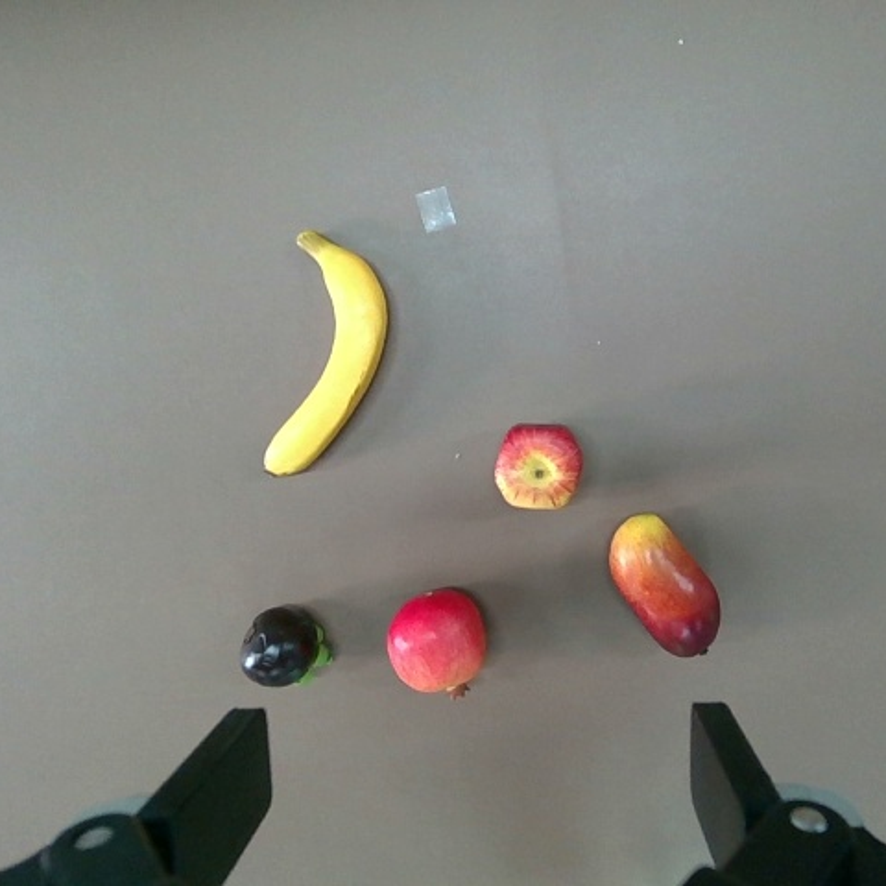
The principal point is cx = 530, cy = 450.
x, y, z in cm of the curved yellow banana relative to the camera (x right, y down, z forward)?
(-14.7, -6.9, 53.5)
Give the small red apple's coordinates in the camera frame, in cm, with axes x right, y down, z forward.
(0.7, 1.1, 51.7)
